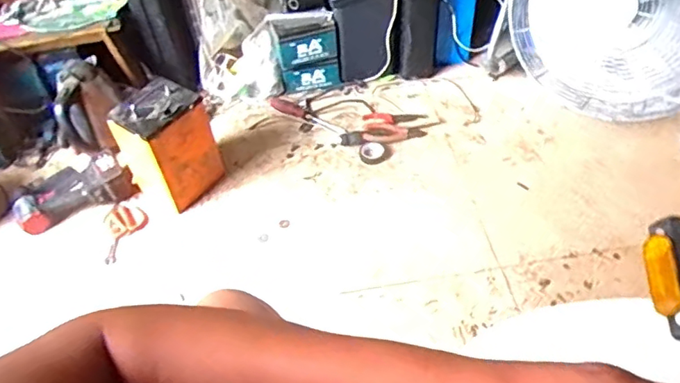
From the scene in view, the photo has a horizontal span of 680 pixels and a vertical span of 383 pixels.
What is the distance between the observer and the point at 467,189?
1247 millimetres

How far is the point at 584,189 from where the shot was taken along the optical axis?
4.024 feet

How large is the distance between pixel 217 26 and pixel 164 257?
1.896 ft

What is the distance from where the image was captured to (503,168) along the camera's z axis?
1281 mm

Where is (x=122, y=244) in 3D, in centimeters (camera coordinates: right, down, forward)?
(-47.7, 11.6, 120.6)

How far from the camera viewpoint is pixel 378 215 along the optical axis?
1.21m

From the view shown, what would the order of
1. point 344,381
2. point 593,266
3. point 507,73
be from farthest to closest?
1. point 507,73
2. point 593,266
3. point 344,381

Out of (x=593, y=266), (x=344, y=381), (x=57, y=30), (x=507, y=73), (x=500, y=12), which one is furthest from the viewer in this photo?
(x=507, y=73)

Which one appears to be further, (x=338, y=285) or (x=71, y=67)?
(x=71, y=67)

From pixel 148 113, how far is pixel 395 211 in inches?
21.85

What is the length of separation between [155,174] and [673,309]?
3.552 feet

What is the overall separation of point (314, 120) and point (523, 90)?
0.56 meters

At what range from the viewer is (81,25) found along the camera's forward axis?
4.052ft

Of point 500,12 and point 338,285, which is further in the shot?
point 500,12

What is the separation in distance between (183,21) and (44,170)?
1.712ft

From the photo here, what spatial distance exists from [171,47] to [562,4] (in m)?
0.99

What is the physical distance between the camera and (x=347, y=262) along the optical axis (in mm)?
1133

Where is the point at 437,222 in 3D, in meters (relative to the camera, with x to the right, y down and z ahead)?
(0.210, 0.066, 1.202)

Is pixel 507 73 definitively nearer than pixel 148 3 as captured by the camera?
No

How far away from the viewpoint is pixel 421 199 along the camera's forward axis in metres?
1.24

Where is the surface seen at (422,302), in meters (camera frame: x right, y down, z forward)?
(0.158, 0.211, 1.064)

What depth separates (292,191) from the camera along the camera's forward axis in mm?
1270

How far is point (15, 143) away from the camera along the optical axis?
4.462 ft
